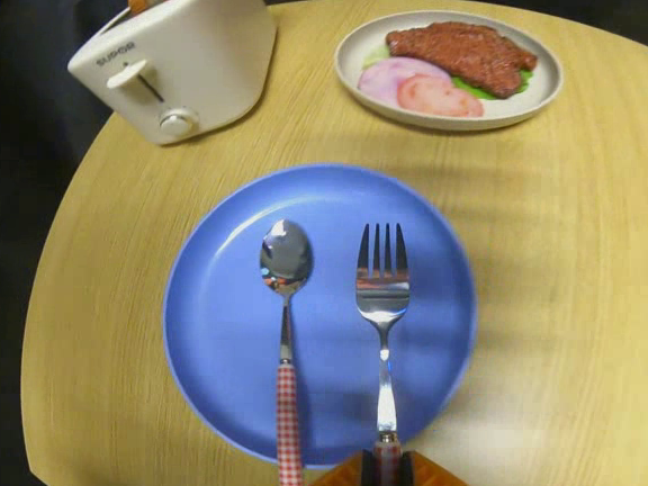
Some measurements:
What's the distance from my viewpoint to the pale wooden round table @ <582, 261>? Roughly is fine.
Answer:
Around 21 centimeters.
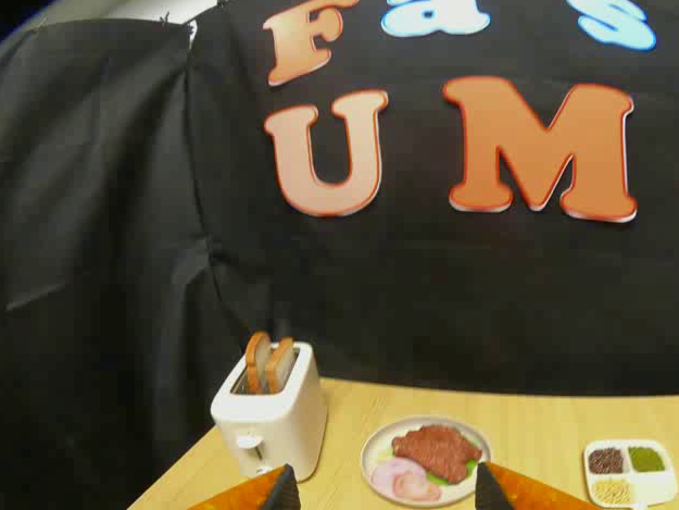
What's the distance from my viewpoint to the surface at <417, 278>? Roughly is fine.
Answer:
Around 73 centimeters.
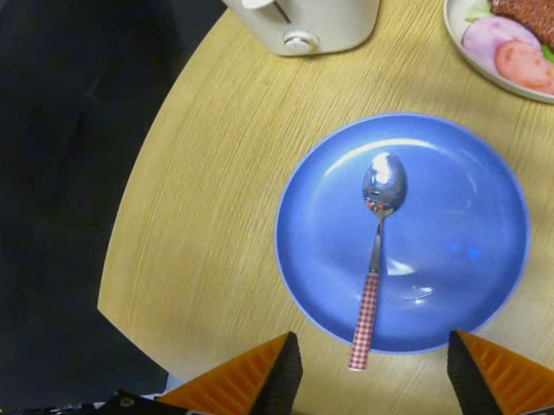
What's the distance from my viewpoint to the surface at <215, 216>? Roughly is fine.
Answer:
Around 35 centimeters.
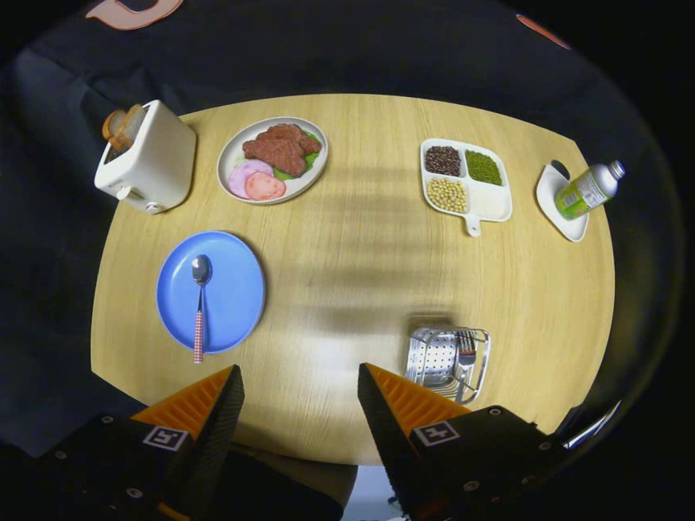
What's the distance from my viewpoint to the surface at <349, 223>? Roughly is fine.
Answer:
Around 39 centimeters.
